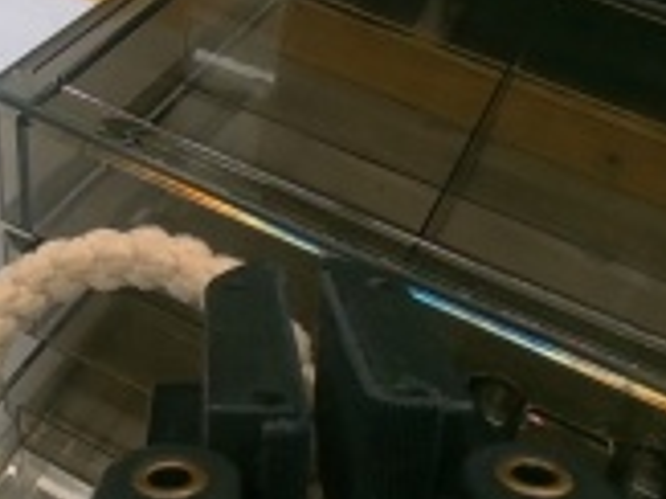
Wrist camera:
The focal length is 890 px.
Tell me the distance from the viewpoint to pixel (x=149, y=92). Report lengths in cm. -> 19.7 centimeters
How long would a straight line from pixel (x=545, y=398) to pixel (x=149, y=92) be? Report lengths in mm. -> 108 millimeters
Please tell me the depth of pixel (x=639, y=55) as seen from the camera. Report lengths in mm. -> 237 millimeters
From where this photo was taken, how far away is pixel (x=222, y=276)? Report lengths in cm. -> 9.7 centimeters
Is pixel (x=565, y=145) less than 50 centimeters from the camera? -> yep
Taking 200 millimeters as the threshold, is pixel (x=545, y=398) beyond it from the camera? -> nope
